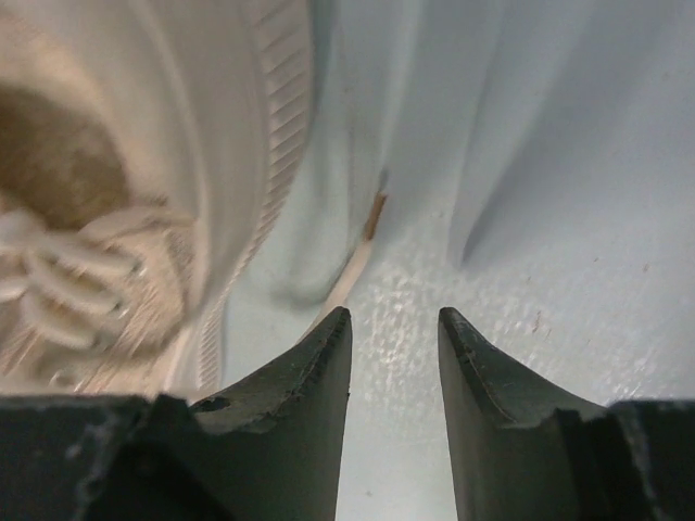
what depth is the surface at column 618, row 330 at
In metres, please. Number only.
0.142
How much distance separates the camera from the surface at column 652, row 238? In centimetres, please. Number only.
12.1
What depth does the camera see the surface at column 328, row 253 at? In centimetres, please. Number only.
16.6
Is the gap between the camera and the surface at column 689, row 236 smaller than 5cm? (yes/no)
No
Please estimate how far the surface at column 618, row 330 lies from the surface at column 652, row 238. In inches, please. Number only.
1.4
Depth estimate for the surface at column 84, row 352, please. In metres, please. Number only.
0.138
